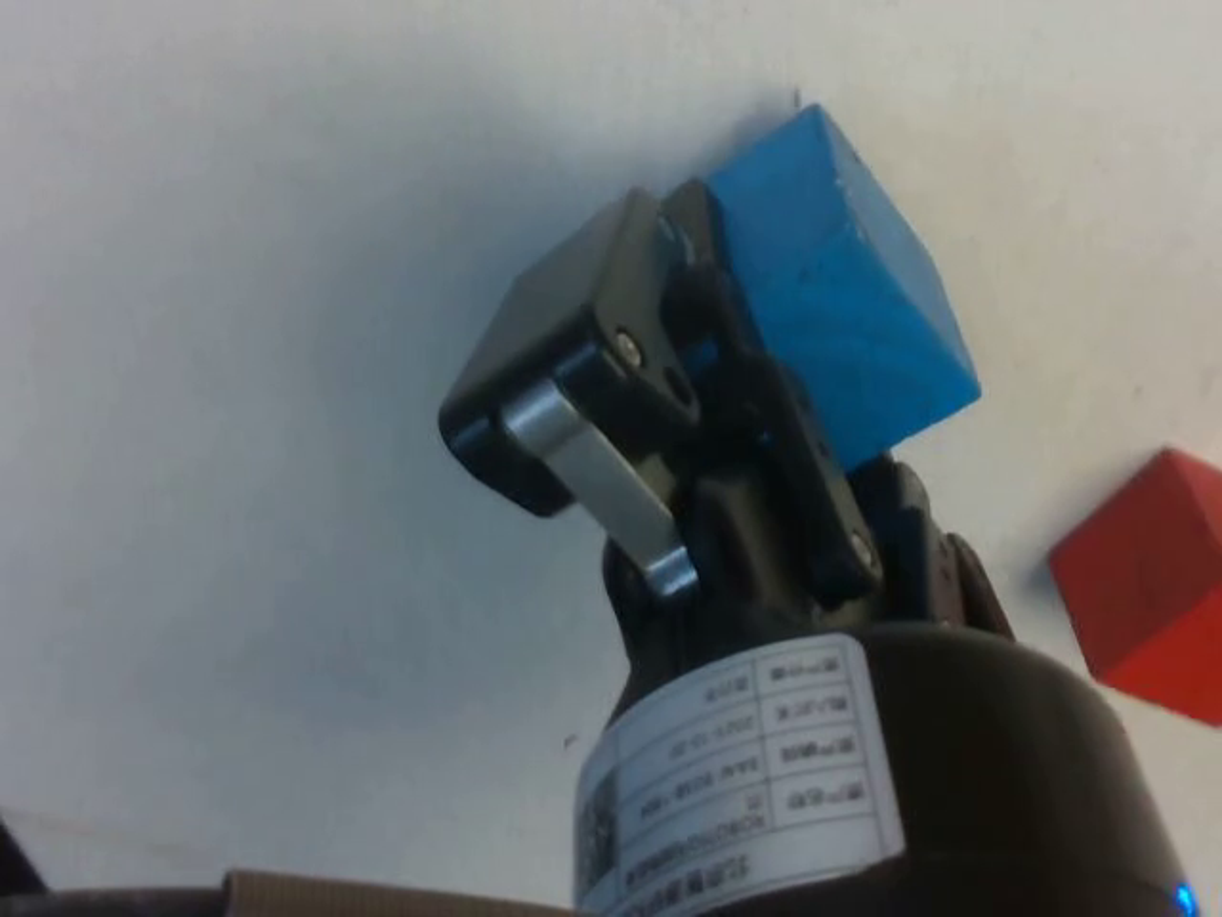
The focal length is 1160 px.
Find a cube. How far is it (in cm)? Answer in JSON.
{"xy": [842, 306], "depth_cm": 22.4}
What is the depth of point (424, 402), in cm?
32.0
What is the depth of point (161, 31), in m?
0.253
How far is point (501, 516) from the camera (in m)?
0.349
